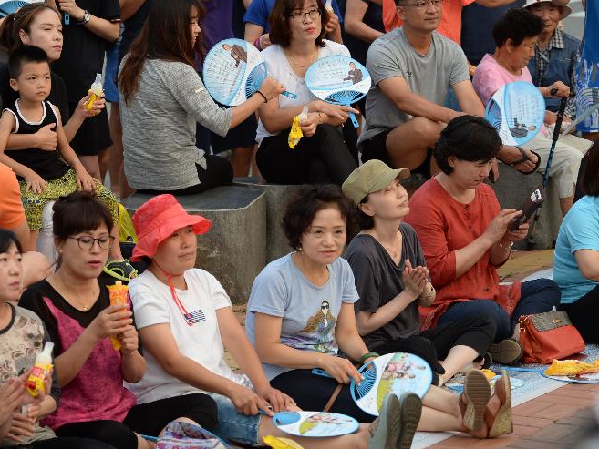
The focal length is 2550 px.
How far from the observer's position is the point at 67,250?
919 centimetres

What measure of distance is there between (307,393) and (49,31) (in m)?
3.80

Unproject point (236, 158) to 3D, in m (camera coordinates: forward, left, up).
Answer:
(16.61, 0.41, 0.43)

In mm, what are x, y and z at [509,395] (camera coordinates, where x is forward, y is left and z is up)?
(9813, -807, -660)

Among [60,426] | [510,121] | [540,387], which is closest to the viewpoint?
[60,426]

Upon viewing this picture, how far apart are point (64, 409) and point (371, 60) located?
6.59 meters

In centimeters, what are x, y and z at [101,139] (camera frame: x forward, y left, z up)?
(1501, 117, 50)

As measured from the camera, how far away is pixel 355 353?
10426mm

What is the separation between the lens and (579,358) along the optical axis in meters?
12.2

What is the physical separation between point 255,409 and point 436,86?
622 centimetres

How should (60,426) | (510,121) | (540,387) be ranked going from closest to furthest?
(60,426) < (540,387) < (510,121)

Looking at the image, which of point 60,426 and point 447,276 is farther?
point 447,276

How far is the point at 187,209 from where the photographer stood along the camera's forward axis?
44.8 ft

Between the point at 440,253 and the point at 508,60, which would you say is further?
the point at 508,60

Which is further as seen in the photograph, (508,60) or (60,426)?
(508,60)

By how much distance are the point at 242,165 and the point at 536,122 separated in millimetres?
2614

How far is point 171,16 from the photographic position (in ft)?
43.4

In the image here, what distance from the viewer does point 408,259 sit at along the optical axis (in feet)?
37.3

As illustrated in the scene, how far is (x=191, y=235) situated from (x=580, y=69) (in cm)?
785

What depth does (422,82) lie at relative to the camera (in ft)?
50.3

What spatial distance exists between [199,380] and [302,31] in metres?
5.50

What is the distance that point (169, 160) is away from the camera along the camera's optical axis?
13.8 m

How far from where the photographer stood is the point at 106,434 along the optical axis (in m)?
8.74
